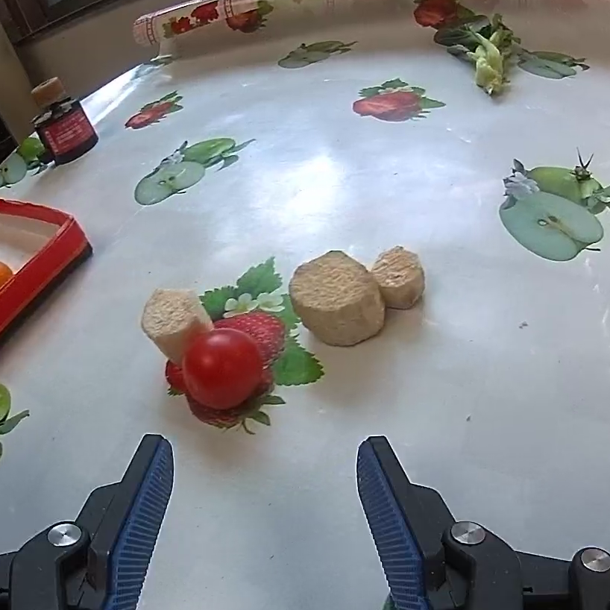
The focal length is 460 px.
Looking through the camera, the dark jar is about 42.1 centimeters away.
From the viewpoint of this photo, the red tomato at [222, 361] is 17.5 centimeters away.
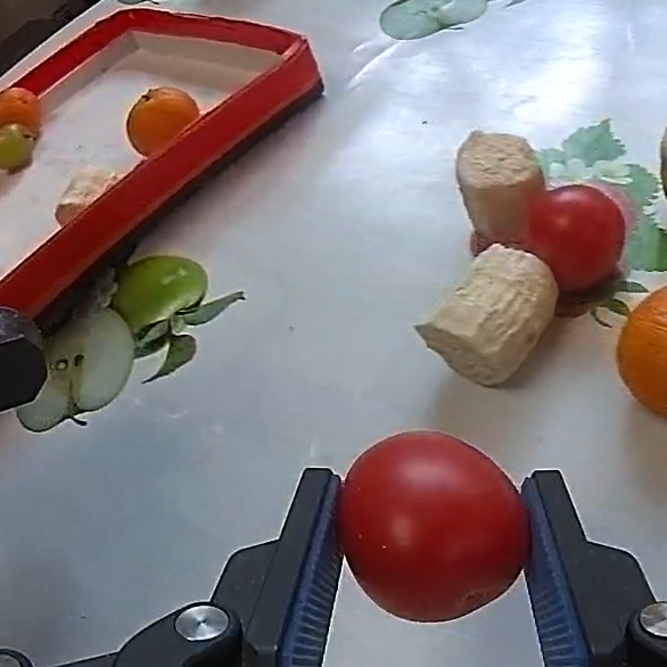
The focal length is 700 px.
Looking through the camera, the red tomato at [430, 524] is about 10.2 centimeters away.
